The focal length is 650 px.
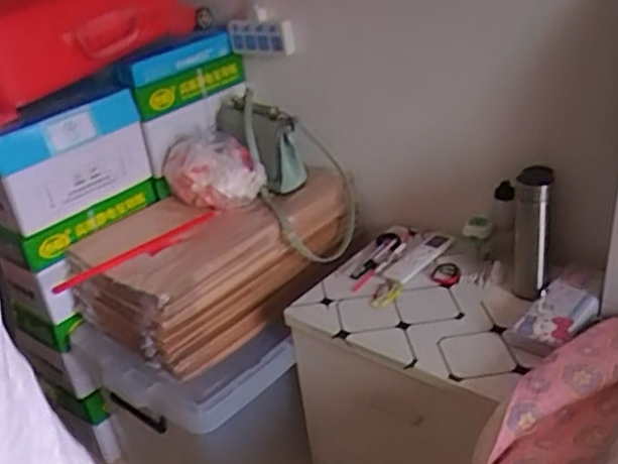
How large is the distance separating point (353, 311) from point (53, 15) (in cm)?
79.5

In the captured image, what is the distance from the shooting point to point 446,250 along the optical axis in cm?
128.6

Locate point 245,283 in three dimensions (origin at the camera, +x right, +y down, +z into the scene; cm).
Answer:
(-12.8, 10.4, 131.3)

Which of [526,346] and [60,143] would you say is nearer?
[526,346]

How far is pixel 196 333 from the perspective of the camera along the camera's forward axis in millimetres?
1258

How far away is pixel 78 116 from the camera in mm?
1328

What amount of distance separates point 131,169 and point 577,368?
1000mm

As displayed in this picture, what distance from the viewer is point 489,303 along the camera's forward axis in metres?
1.172

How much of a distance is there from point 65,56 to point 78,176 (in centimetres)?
24.4

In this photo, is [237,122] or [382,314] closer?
[382,314]

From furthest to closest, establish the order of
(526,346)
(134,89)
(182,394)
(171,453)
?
(134,89) > (171,453) > (182,394) > (526,346)

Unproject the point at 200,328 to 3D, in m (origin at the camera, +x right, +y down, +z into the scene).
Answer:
(-0.210, 0.186, 1.262)

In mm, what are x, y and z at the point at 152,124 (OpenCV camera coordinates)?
(-350, -240, 1463)

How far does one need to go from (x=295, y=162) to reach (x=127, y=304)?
520 mm

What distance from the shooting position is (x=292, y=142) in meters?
1.476

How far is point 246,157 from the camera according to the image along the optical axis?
1480 millimetres

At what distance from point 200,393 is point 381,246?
1.515 feet

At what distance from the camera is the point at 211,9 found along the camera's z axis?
158.6cm

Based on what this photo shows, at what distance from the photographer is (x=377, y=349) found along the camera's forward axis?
3.525 feet

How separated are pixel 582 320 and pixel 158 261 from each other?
780 millimetres

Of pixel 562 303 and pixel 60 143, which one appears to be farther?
pixel 60 143

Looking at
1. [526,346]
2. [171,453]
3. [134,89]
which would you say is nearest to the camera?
[526,346]

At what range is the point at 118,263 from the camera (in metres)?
1.314
